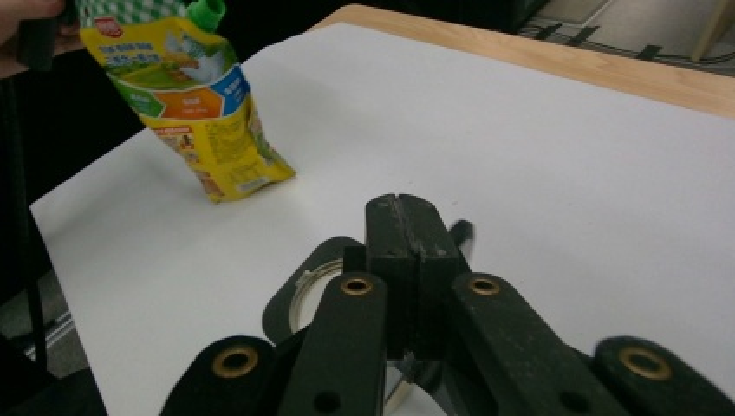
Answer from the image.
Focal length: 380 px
* **lens-to-spot at pixel [590, 28] distance:** 1596mm
* **farther-by the spot at pixel [656, 42] vs the spot at pixel [236, 319]:** 1134mm
* **distance from camera to the spot at pixel [715, 212]:** 263mm
* **the black flip lid at [299, 300] → the spot at pixel [590, 28] length:** 1889mm
